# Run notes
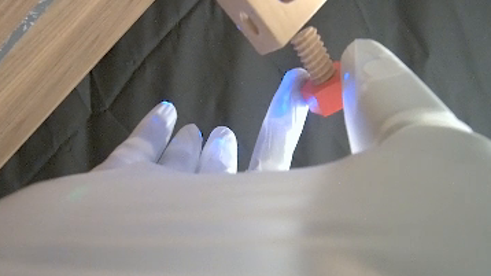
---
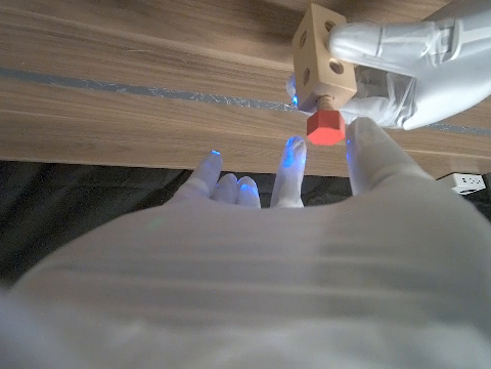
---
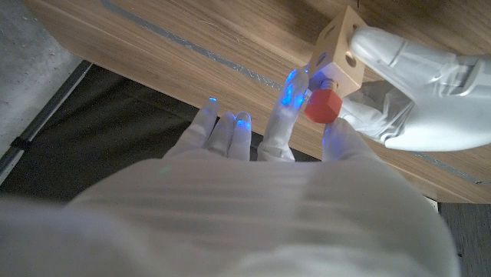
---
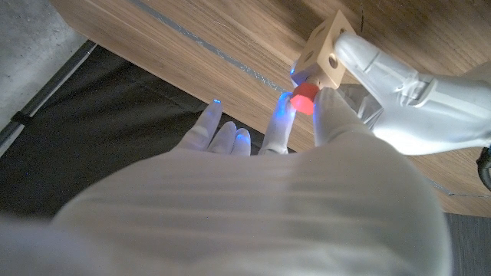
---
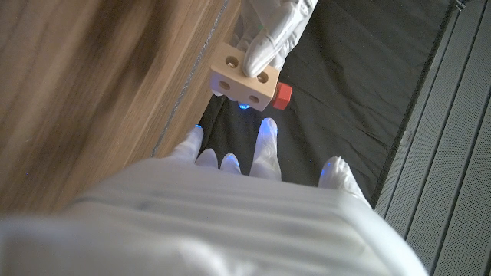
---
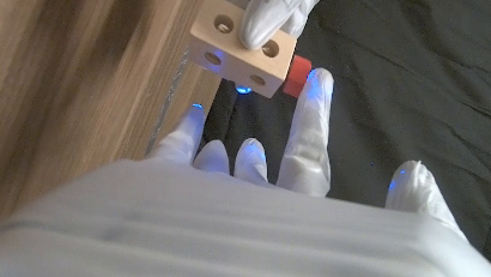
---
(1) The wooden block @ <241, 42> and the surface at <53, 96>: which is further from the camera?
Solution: surface at <53, 96>
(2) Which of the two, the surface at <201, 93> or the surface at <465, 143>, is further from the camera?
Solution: surface at <465, 143>
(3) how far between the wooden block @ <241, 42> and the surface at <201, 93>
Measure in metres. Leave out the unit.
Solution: 0.397
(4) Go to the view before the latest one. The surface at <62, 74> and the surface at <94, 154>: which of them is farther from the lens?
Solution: surface at <94, 154>
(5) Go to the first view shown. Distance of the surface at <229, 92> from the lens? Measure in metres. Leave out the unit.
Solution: 0.576
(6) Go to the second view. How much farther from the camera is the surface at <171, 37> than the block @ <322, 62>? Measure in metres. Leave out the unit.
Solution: 0.145
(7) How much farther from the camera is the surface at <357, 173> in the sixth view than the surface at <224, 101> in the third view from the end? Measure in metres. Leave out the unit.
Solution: 0.111
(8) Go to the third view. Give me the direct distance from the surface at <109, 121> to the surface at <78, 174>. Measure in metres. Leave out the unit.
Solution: 0.151
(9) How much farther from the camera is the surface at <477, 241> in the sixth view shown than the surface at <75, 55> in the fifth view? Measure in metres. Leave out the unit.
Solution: 0.469
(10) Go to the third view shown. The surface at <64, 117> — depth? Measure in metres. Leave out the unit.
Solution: 0.479
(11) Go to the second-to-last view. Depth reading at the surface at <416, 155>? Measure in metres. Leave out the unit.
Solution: 1.368
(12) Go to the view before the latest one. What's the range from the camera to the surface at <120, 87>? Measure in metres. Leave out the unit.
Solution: 0.222
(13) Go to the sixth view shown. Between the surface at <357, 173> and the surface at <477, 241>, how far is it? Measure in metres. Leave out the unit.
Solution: 0.356
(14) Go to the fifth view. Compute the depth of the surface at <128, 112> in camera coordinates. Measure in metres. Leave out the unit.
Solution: 0.256
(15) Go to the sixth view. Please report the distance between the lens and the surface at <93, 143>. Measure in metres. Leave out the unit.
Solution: 0.283
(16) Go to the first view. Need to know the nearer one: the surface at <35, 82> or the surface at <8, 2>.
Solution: surface at <8, 2>
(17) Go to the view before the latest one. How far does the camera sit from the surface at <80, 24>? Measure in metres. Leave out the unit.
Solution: 0.151
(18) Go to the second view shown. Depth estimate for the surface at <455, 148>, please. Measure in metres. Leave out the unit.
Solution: 0.546
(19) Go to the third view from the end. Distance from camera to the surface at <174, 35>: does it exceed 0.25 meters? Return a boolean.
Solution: true
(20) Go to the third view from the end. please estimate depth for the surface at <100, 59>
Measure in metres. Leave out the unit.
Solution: 0.516
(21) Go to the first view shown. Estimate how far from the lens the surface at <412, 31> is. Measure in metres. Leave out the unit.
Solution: 0.671
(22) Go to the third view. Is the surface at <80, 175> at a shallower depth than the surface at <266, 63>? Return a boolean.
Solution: false
